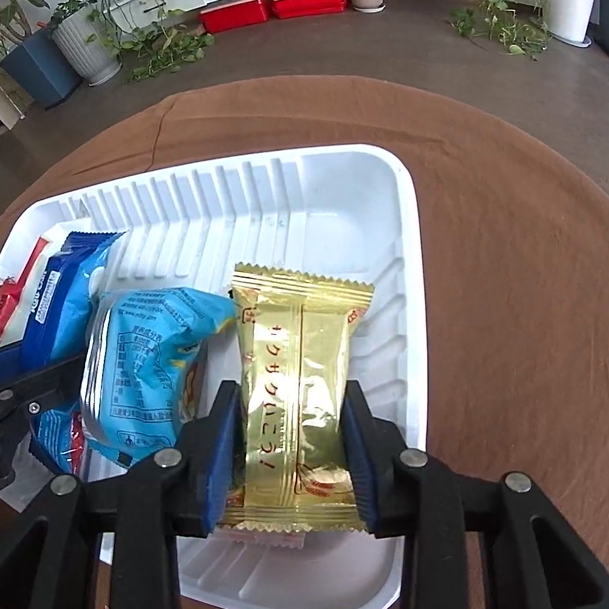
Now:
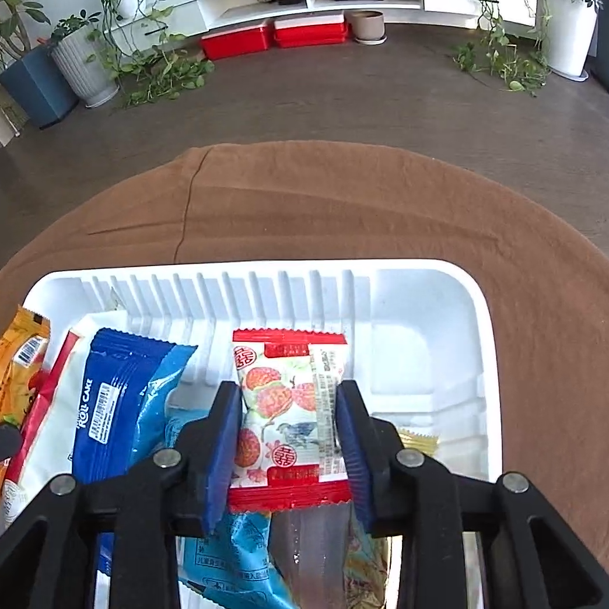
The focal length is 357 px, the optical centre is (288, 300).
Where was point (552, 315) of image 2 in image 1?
[503, 207]
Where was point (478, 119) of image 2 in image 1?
[476, 82]
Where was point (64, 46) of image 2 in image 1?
[64, 28]
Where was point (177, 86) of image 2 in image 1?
[178, 59]
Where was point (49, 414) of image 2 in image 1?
[15, 313]
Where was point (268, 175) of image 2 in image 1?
[230, 106]
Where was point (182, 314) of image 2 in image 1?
[141, 221]
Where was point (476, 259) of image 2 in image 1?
[419, 158]
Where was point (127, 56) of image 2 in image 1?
[127, 34]
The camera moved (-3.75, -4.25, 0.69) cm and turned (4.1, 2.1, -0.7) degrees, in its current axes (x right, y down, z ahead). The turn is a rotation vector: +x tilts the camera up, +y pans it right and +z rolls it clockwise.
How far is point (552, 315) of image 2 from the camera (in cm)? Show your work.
In image 1: (503, 207)
Lens distortion: too large to triangulate
Estimated depth ≈ 15.2 cm
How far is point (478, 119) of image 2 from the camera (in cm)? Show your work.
In image 1: (476, 82)
Lens distortion: too large to triangulate
Estimated depth ≈ 95.6 cm
